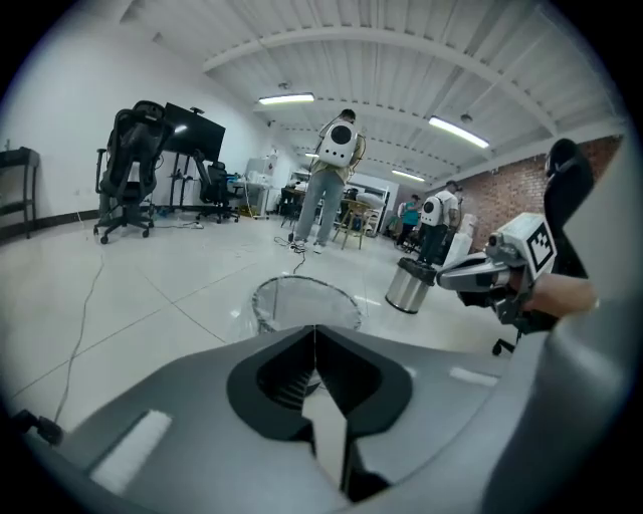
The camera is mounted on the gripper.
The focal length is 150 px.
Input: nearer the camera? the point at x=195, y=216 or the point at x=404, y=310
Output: point at x=404, y=310
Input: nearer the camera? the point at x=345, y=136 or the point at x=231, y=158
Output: point at x=345, y=136
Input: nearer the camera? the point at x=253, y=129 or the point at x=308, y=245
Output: point at x=308, y=245
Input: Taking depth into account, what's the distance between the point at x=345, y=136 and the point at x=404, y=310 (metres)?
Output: 1.49
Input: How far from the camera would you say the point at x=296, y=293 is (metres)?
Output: 0.41
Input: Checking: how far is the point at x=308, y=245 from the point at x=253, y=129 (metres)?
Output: 3.90
